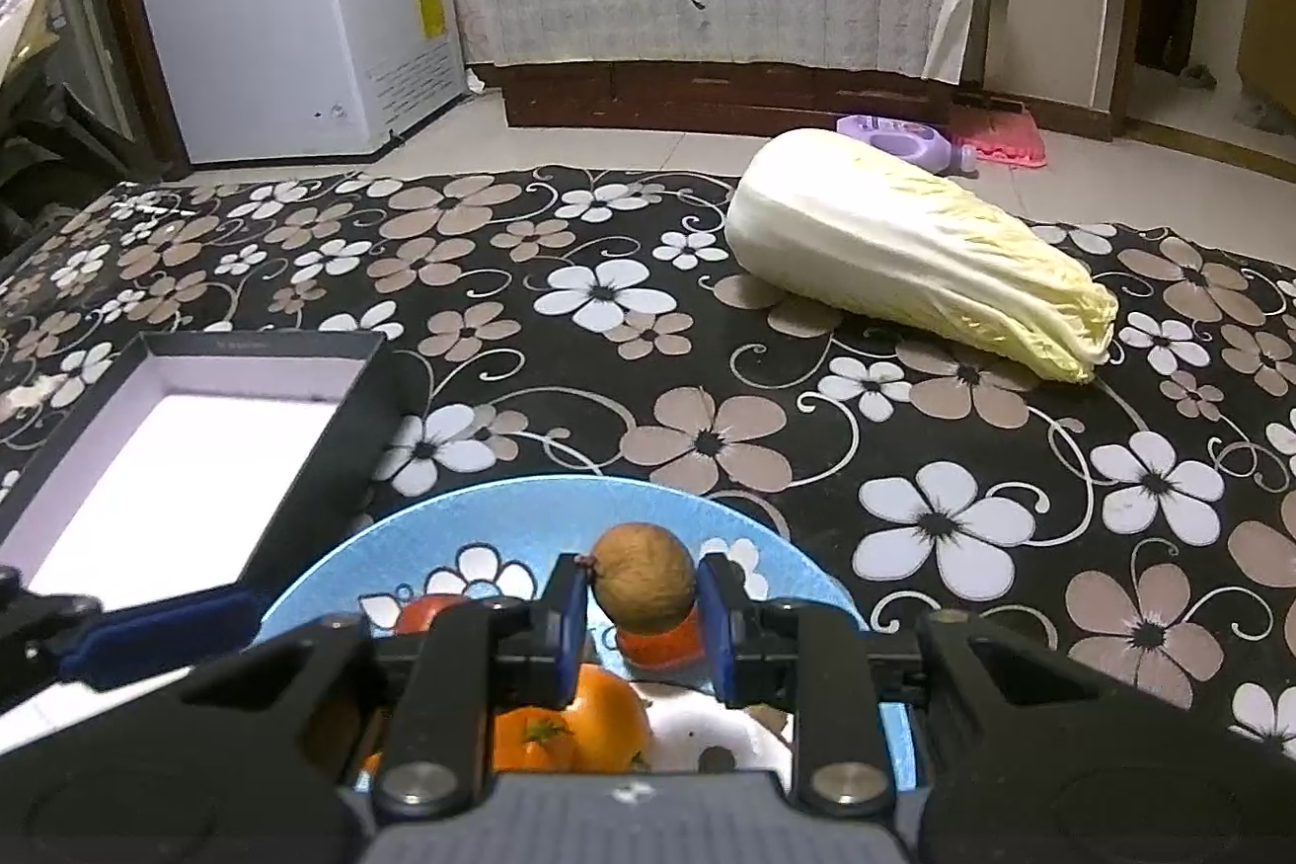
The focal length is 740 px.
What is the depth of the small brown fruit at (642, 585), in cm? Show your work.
Actual size ≈ 2.0 cm
Opposite edges: (642, 523), (642, 633)
Size in pixels = 633 - 523 = 110 px
Distance = focal length × actual size / size in pixels = 740 × 2.0 / 110 = 13.5 cm
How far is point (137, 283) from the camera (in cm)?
48.9
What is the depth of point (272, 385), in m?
0.347
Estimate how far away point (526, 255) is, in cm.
44.8
